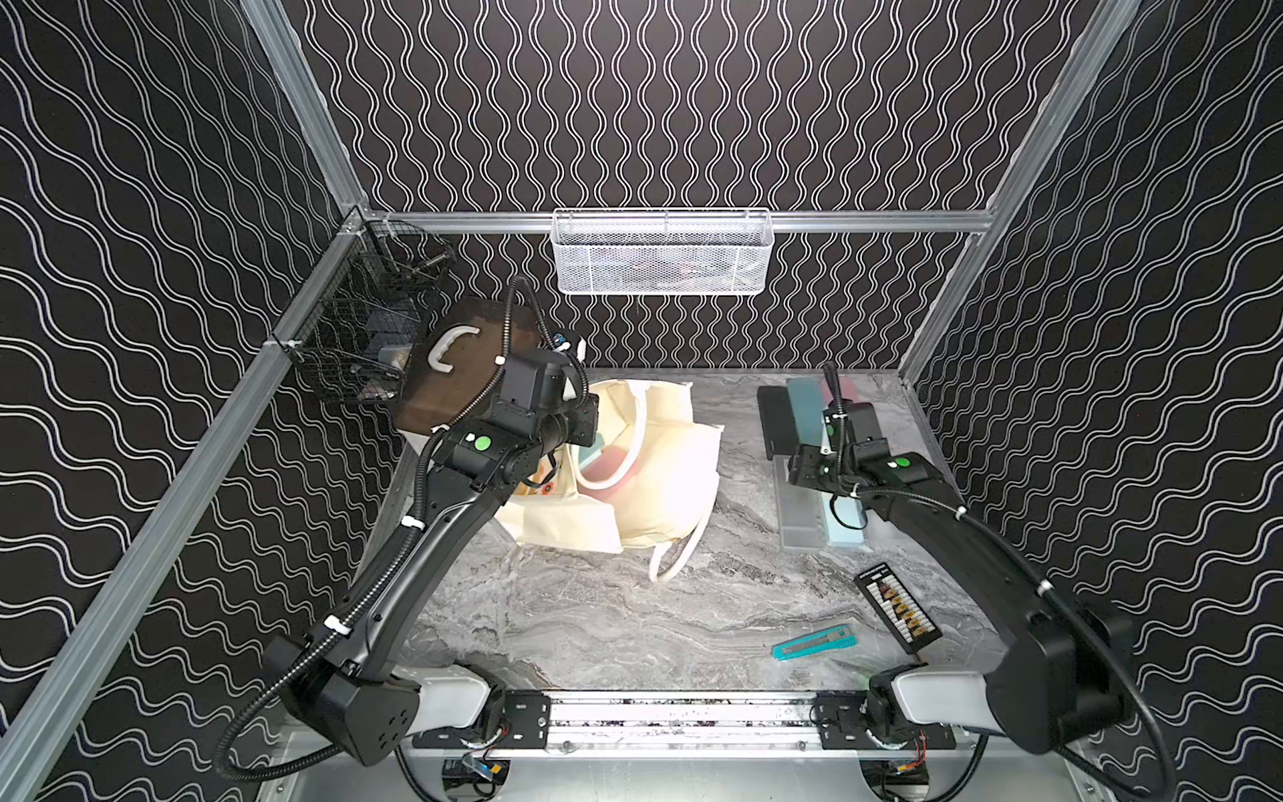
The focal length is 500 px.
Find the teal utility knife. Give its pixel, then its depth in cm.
(824, 639), 83.1 cm
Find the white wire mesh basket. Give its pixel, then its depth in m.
(590, 250), 0.864 m
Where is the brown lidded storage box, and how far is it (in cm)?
(463, 345), 101.3 cm
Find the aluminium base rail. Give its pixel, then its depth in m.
(601, 718), 0.768 m
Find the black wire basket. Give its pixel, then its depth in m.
(360, 337), 0.947 m
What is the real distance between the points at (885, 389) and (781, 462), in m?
0.37
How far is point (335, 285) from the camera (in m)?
0.82
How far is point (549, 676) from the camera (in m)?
0.81
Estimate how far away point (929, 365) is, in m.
1.19
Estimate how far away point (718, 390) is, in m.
1.20
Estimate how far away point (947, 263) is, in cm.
103.8
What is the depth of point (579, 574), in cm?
91.1
